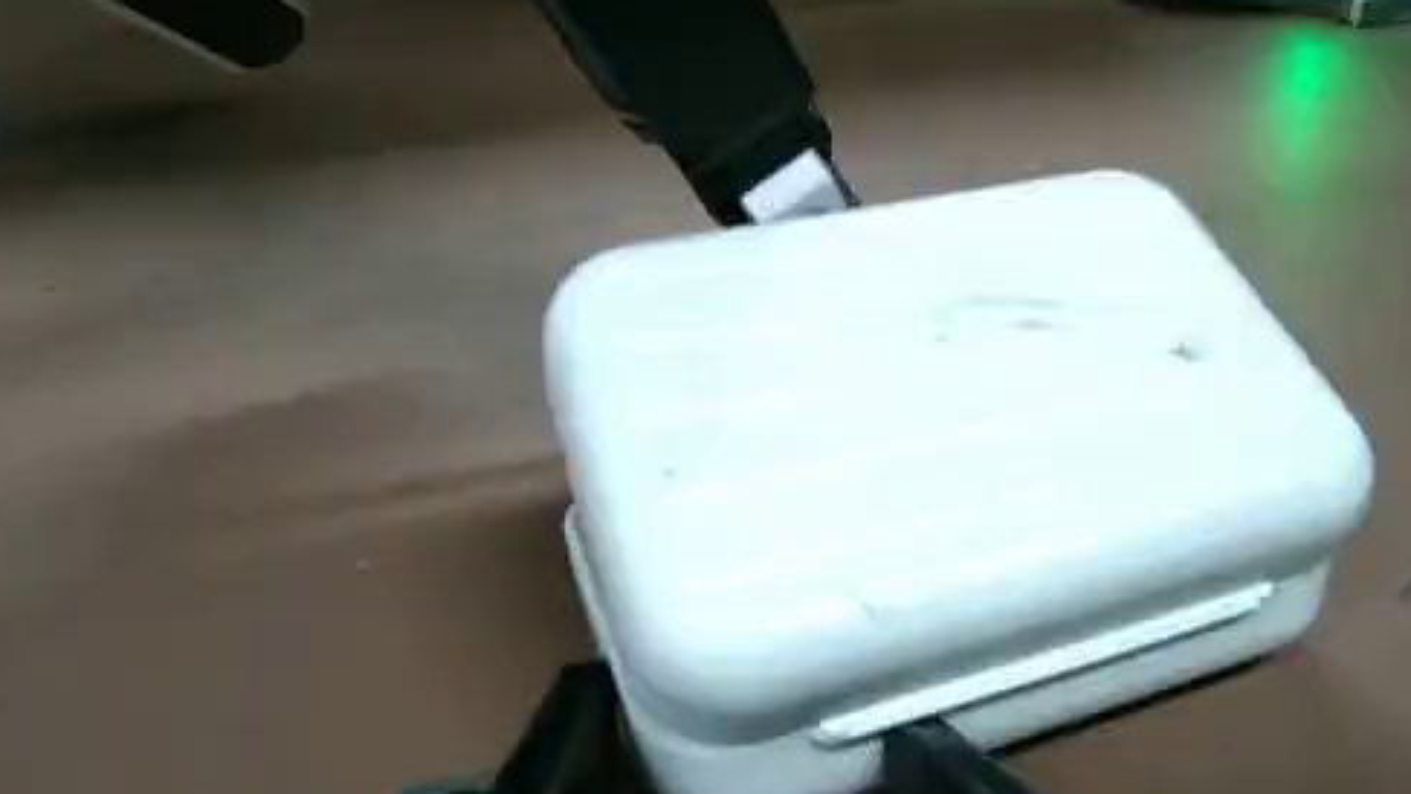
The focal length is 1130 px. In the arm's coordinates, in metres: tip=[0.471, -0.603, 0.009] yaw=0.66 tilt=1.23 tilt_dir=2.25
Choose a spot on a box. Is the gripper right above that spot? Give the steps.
Box: pixel (951, 456)
Going straight down, the gripper lands at: (765, 722)
Gap right in the picture: about 0.026 m
Gap up in the picture: about 0.008 m
Picture right, in the arm's axes = (cos(yaw), sin(yaw)) = (cos(0.66), sin(0.66)) = (0.790, 0.613)
Picture up, in the arm's axes = (-sin(yaw), cos(yaw)) = (-0.613, 0.790)
Move = gap right * picture right + gap up * picture up = 0.026 * (0.790, 0.613) + 0.008 * (-0.613, 0.790) = (0.016, 0.022) m
Target = tip + move = (0.471, -0.603) + (0.016, 0.022) = (0.487, -0.581) m
Length of the move = sqrt(0.016^2 + 0.022^2) = 0.027 m
Lined up (within 0.02 m)? 0.027 >= 0.02, so no
